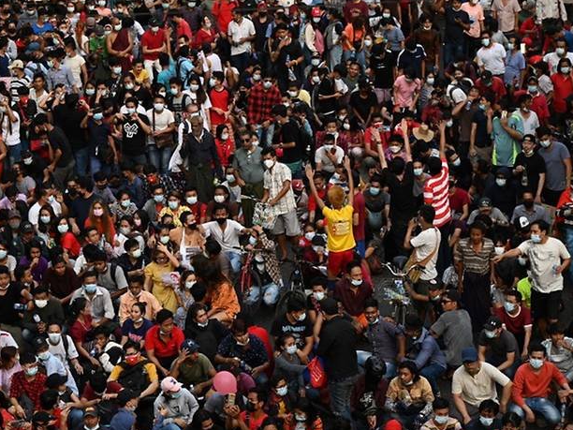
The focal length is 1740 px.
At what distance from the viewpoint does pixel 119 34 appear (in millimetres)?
25119

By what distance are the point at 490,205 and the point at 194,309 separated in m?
4.00

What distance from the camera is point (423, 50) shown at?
81.2 feet

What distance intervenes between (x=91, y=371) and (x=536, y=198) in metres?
6.12

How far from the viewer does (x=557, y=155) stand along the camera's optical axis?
21.0 meters

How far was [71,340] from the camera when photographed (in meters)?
18.0

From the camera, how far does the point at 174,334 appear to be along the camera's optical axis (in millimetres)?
17894

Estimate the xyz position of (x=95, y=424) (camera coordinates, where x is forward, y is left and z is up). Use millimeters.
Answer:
(16031, 1759, -1937)

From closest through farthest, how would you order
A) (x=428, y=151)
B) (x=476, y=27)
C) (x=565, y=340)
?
(x=565, y=340) → (x=428, y=151) → (x=476, y=27)

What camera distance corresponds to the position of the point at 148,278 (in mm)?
19200

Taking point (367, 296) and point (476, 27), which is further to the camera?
point (476, 27)

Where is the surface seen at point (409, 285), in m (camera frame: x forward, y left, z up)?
(19.17, -1.35, -0.77)

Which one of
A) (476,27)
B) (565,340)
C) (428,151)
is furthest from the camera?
(476,27)

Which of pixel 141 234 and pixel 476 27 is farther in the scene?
pixel 476 27

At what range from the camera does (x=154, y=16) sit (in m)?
26.3

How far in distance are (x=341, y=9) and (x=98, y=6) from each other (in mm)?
3794

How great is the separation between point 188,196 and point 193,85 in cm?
284

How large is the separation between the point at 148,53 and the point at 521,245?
26.0ft

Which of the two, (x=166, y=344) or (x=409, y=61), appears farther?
(x=409, y=61)

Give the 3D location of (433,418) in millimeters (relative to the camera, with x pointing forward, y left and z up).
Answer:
(16435, -1380, -1915)

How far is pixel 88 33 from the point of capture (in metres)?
25.5

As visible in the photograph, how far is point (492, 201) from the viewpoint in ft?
68.0

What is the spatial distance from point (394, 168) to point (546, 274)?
2.69 m
